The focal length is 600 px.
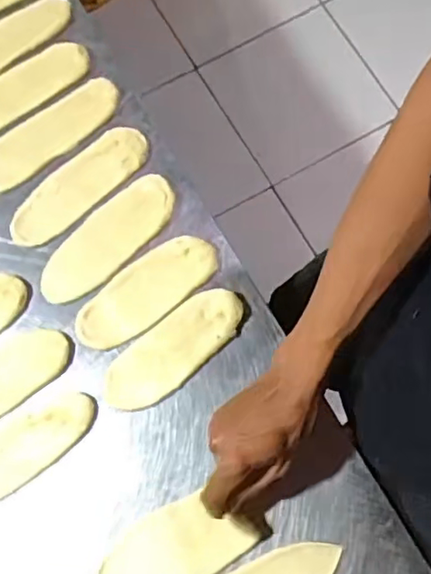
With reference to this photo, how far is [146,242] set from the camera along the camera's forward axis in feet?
2.153

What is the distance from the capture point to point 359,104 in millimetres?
1768

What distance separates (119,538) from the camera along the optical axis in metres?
0.573

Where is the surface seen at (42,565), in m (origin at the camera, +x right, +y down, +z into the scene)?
(-0.167, 0.273, 0.577)

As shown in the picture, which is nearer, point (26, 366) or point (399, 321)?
point (399, 321)

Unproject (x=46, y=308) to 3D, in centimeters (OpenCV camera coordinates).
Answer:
(-17.2, 2.5, 62.9)

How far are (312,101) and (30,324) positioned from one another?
4.579 feet

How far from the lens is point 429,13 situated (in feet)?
5.169

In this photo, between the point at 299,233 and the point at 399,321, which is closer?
the point at 399,321

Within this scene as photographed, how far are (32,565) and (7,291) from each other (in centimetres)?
27.4

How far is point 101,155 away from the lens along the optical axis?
0.673 m

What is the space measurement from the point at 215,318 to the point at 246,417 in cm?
13.7

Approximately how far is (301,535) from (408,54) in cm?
146.2

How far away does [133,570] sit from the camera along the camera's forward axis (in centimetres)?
56.2

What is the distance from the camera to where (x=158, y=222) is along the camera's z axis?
656 mm

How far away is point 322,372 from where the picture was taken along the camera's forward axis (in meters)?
0.478

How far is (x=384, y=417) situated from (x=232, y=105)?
144.2 cm

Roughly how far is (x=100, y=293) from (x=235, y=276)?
142 millimetres

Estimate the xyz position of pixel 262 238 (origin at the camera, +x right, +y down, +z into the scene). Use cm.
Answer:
(12.2, -11.6, 151.2)

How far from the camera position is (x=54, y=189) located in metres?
0.669

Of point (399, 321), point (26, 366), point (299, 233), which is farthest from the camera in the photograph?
point (299, 233)

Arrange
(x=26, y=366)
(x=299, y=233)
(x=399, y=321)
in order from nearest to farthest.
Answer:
(x=399, y=321), (x=26, y=366), (x=299, y=233)
